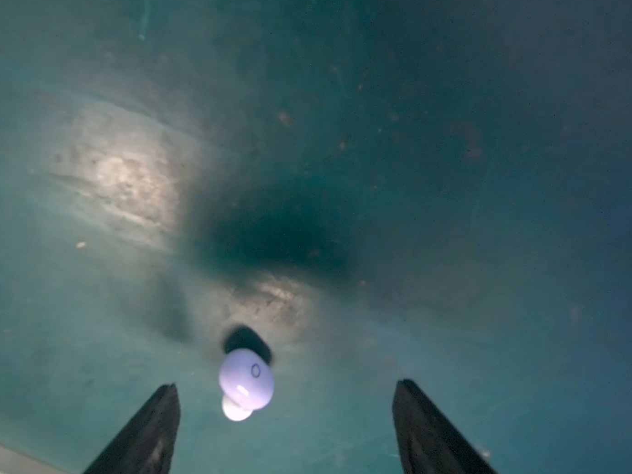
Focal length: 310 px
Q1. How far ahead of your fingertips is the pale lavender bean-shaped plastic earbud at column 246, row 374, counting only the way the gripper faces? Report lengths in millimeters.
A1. 9 millimeters.

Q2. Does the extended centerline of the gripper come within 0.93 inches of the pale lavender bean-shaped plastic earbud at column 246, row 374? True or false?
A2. true

